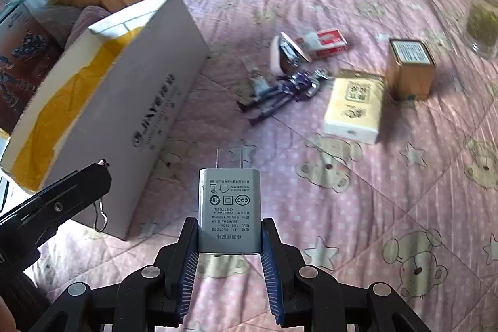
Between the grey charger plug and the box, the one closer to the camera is the grey charger plug.
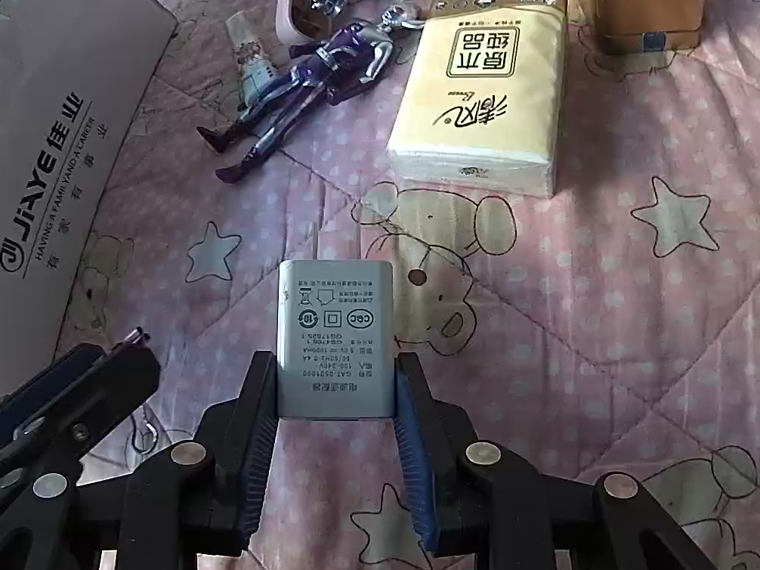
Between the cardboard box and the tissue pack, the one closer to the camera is the tissue pack.
